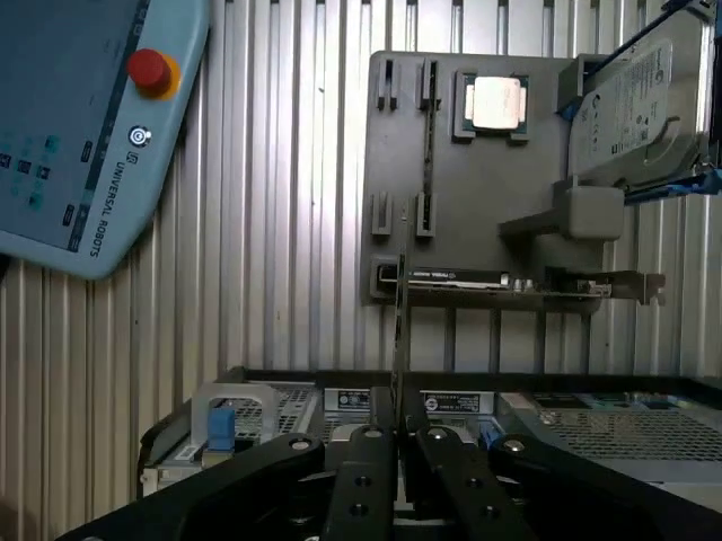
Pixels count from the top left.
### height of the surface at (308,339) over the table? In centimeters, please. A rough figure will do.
about 0 centimeters

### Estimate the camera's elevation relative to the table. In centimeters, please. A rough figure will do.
about 39 centimeters

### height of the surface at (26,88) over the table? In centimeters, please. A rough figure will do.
about 3 centimeters

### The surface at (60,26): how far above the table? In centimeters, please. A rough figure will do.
about 3 centimeters

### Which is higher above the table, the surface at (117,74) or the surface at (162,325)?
the surface at (117,74)

